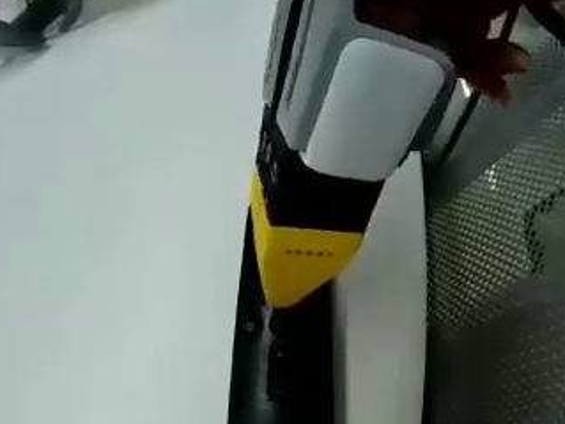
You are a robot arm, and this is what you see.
The difference in camera distance, the surface at x=163, y=20 minus the surface at x=264, y=366, is 27.6 cm.
Of the two, the black remote at pixel x=275, y=414 and the surface at x=440, y=162, the farther is the surface at x=440, y=162.
The estimated depth of the surface at x=172, y=32 from the camera is 37.0 cm.
The camera sees the surface at x=232, y=39 at a depth of 34.5 cm.
The picture puts the bench at pixel x=16, y=291 at a depth of 15.8 cm.
Comparing how far the surface at x=248, y=142 and the surface at x=108, y=369 are from the camera, the farther is the surface at x=248, y=142.
